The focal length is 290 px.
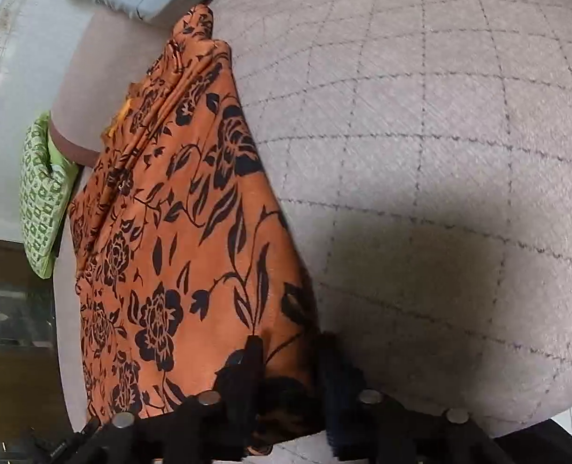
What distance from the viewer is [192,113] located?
24.1 centimetres

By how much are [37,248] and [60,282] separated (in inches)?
8.28

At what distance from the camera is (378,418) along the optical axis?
63 mm

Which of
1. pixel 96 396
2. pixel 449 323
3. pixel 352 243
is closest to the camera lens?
pixel 449 323

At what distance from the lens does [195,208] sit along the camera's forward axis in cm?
20.2

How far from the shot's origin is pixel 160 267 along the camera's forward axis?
8.81 inches

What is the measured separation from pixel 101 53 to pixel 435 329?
73.2cm

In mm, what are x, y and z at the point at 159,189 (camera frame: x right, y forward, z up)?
(-120, 256, 43)

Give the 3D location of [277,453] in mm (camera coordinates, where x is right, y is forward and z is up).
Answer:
(-5, 127, -124)

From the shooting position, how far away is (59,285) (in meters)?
0.64

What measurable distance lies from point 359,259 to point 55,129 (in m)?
0.87

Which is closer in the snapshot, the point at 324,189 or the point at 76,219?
the point at 324,189

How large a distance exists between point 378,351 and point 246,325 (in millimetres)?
65

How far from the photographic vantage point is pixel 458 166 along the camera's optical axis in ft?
0.32

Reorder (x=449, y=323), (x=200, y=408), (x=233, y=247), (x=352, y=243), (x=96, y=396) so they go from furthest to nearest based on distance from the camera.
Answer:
(x=96, y=396) → (x=233, y=247) → (x=352, y=243) → (x=449, y=323) → (x=200, y=408)

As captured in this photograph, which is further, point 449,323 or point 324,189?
point 324,189

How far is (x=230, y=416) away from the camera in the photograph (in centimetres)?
6.8

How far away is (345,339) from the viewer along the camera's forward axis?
0.12 meters

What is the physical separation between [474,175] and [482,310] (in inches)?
2.00

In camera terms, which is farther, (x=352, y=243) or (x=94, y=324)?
(x=94, y=324)

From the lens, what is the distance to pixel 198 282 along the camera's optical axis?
17.8cm

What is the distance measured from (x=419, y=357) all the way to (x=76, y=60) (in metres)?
0.81

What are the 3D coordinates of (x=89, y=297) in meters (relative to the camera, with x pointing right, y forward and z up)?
(-0.306, 0.365, -0.094)
